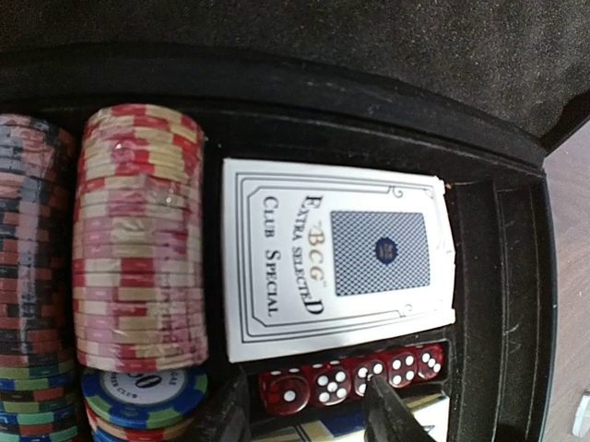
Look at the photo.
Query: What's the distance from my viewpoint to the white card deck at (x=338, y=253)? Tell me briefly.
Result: 102 millimetres from the camera.
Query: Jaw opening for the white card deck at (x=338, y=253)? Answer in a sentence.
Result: I'd estimate 62 millimetres.
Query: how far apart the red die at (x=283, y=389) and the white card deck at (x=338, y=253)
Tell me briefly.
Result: Straight line: 51 millimetres.
